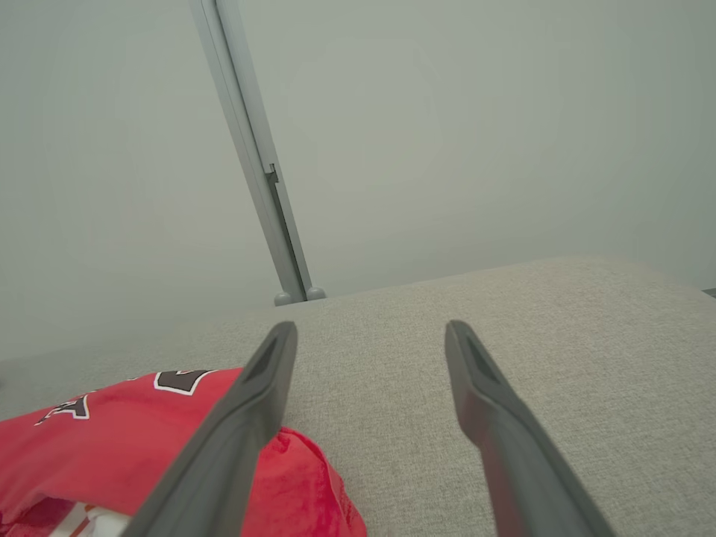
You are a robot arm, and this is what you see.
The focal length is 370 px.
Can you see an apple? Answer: no
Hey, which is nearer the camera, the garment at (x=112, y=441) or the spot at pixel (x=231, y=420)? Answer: the spot at pixel (x=231, y=420)
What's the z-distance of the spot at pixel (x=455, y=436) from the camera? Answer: 230 mm
